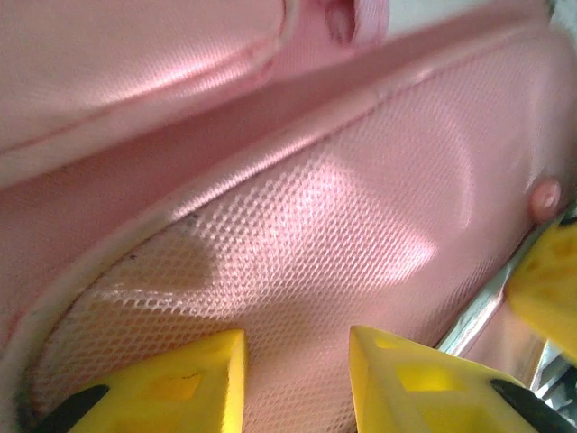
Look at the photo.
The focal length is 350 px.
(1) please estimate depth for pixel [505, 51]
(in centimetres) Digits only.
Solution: 12.3
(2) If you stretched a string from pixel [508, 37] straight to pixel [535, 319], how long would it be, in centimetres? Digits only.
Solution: 11.0
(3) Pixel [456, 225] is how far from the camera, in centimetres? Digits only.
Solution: 12.5
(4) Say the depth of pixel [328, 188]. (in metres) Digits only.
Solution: 0.094
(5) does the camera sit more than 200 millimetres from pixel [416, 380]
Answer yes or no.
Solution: No.
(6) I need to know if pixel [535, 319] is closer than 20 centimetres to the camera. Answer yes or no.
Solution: Yes.
